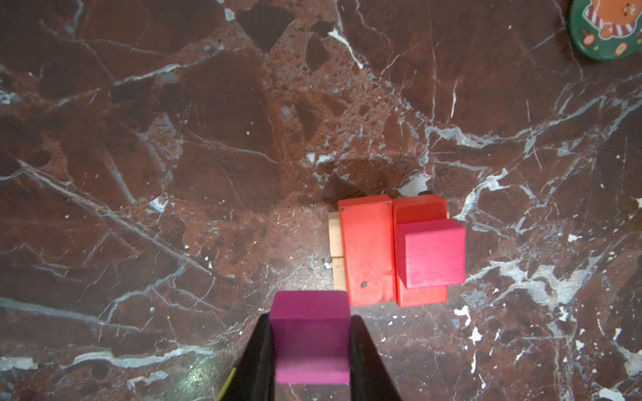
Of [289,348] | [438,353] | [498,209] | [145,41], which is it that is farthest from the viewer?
[438,353]

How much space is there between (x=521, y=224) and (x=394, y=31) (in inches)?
5.79

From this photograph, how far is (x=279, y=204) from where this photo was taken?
160 millimetres

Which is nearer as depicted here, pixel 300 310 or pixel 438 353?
pixel 300 310

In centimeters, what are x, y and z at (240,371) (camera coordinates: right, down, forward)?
(-2.3, 4.6, 6.8)

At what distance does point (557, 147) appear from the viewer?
15.2 cm

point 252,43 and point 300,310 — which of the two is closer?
point 300,310

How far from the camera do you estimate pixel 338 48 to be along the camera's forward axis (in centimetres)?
13.8

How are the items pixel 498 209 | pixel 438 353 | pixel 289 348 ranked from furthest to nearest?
pixel 438 353, pixel 498 209, pixel 289 348

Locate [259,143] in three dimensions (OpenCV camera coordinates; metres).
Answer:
(-0.039, -0.034, 0.151)

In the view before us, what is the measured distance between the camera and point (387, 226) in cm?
13.3

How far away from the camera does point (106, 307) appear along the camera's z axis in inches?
7.04

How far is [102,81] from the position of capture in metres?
0.142

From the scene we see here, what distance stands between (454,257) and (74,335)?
0.279 meters

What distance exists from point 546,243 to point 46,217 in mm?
351

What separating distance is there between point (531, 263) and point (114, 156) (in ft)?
0.970

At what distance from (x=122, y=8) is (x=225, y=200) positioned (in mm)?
118

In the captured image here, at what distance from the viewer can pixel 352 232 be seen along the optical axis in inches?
5.27

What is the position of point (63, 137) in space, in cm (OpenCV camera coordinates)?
(-16.6, -3.8, 15.0)

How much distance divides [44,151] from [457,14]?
0.269 meters

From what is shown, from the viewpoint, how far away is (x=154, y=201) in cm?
16.0

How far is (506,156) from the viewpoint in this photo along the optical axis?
154mm
